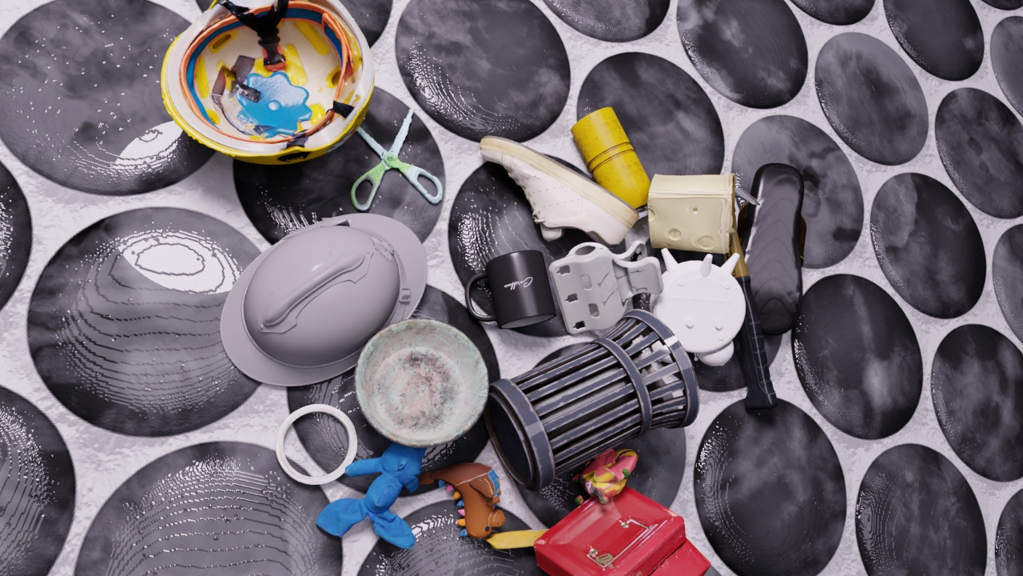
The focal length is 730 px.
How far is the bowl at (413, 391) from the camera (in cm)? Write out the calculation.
Edges: (354, 383), (488, 383)
Physical size across the view ≈ 15.9 cm
Size in the image = 488 - 354 = 134 px
Distance = focal length × physical size / size in the image = 730 × 15.9 / 134 = 86.6 cm
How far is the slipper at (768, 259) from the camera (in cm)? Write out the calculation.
Edges: (771, 163), (771, 334)
Physical size across the view ≈ 26.6 cm
Size in the image = 334 - 163 = 171 px
Distance = focal length × physical size / size in the image = 730 × 26.6 / 171 = 113.6 cm
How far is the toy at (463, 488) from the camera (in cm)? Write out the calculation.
Edges: (431, 471), (486, 538)
Physical size across the view ≈ 10.6 cm
Size in the image = √((486 - 431)² + (538 - 471)²) = 87 px
Distance = focal length × physical size / size in the image = 730 × 10.6 / 87 = 88.9 cm
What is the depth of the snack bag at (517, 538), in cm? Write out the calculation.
Edges: (485, 539), (544, 533)
Physical size across the view ≈ 7.3 cm
Size in the image = √((544 - 485)² + (539 - 533)²) = 59 px
Distance = focal length × physical size / size in the image = 730 × 7.3 / 59 = 90.3 cm
